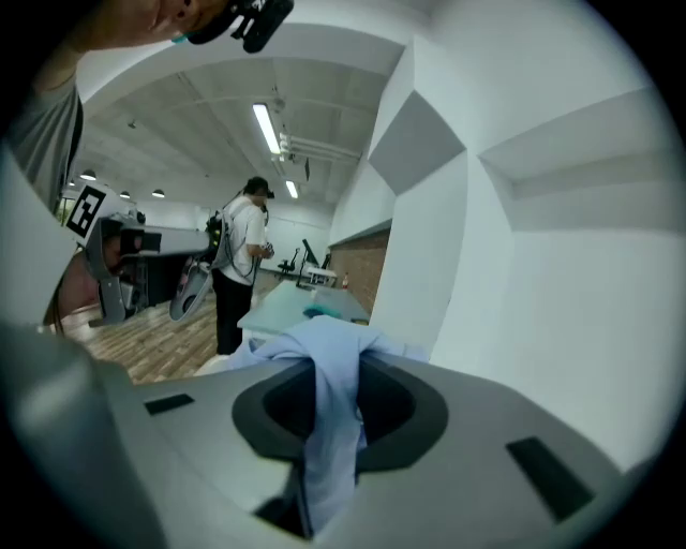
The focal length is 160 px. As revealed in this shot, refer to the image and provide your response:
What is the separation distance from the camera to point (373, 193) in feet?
3.950

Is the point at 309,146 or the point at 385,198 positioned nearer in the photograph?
the point at 385,198

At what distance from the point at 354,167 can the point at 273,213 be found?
280.5cm

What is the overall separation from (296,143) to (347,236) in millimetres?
1680

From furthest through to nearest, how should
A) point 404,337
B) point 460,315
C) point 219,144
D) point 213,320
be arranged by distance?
point 219,144 > point 213,320 > point 404,337 > point 460,315

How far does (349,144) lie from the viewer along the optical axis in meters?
2.187

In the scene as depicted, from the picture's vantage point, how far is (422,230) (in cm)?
43.2

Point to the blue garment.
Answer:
(327, 349)

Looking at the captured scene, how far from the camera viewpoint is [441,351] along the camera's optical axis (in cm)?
30.2

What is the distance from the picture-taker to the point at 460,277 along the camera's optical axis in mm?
287

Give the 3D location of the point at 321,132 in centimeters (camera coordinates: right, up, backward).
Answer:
(-36.8, 226.0, -212.6)

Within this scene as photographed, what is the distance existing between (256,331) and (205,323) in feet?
5.514

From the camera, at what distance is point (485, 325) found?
0.311 meters

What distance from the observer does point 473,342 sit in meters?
0.312

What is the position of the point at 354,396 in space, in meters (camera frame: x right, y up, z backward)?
(0.007, -0.079, -0.087)

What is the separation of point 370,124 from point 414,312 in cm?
244.4

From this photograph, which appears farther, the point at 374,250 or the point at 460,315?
the point at 374,250

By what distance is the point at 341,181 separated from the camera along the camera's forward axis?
11.276 feet

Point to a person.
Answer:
(242,262)
